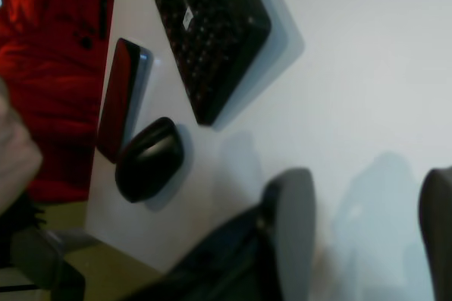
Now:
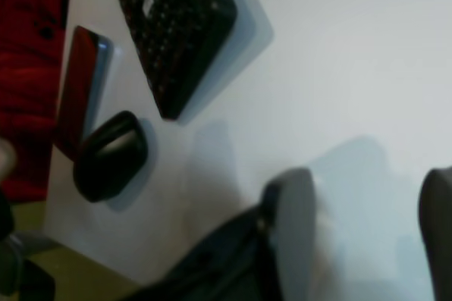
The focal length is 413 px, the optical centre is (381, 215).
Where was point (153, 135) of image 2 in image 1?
[189, 140]
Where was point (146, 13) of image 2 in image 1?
[186, 27]
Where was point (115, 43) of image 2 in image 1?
[155, 54]
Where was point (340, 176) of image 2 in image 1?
[366, 179]
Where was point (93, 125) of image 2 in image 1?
[134, 130]
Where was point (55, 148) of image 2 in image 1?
[97, 151]
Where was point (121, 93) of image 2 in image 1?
[160, 101]
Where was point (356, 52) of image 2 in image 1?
[382, 63]
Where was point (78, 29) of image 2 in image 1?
[120, 41]
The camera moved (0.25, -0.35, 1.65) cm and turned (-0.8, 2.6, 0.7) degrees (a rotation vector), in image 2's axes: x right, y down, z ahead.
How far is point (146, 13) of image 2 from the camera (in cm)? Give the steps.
In image 1: (186, 27)
Lens distortion: small
Corrected for the turn = (186, 27) rotated by (0.8, -2.6, -0.7) degrees = (159, 18)
Parallax in x = 159 - 146 = 13 px
Pixels from centre = 159 - 381 = -222 px
Depth = (focal length × move right - pixels from centre × move ahead) / parallax = (413 × 0.25 - (-222) × 1.65) / 13 = (103.25 - (-366.3)) / 13 = 469.55 / 13 = 36.1 cm
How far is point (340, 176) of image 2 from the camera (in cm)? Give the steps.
In image 1: (366, 179)
Lens distortion: small
Corrected for the turn = (366, 179) rotated by (0.8, -2.6, -0.7) degrees = (347, 173)
Parallax in x = 347 - 340 = 7 px, too small to triangulate
Estimated depth ≈ 28.1 cm
